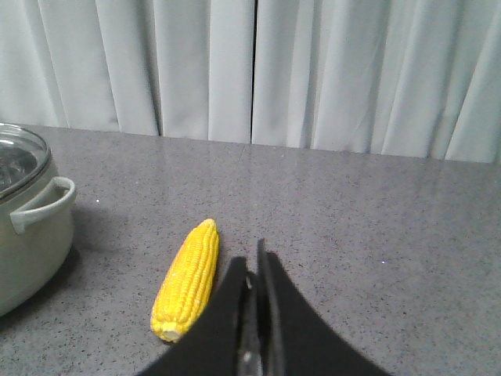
Is the pot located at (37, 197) still farther away than 8 in along the line the tool tip is pointing? Return a boolean.
Answer: true
I want to know the distance between the gripper fingertips and the lid. (in inches) Number only.
Answer: 17.3
Distance of the corn from the gripper fingertips in inches? Number only.
Answer: 10.9
